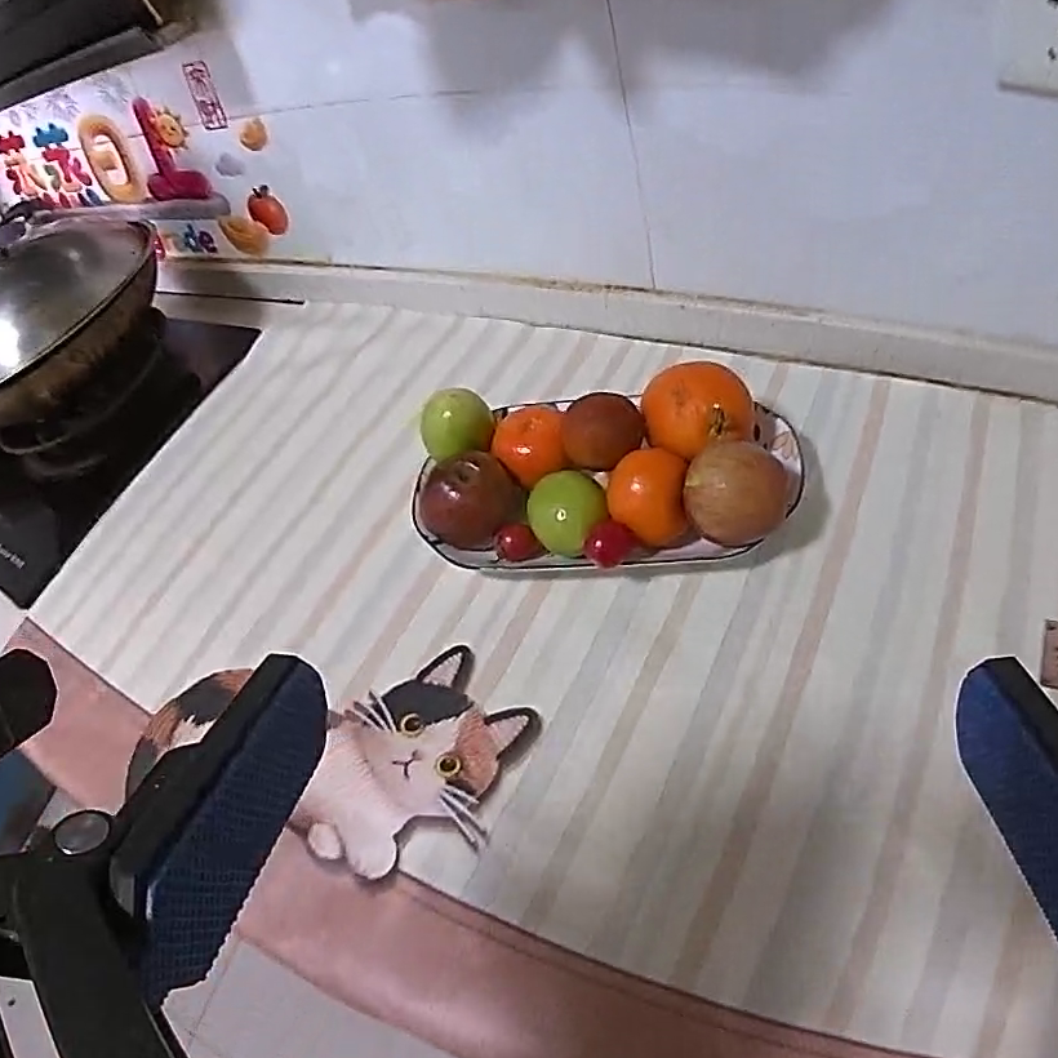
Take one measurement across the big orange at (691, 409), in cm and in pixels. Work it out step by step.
Actual size: about 7.1 cm
Edges: (646, 425), (748, 390)
Size in the image = sqrt((748 - 646)^2 + (425 - 390)^2) = 108 px
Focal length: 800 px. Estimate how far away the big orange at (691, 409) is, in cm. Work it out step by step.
Distance = focal length * actual size / size in the image = 800 * 7.1 / 108 = 52.6 cm
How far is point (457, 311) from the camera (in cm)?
76.4
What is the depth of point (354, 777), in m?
0.434
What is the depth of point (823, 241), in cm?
57.9
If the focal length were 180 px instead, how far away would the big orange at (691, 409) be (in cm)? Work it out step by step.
Distance = focal length * actual size / size in the image = 180 * 7.1 / 108 = 11.8 cm
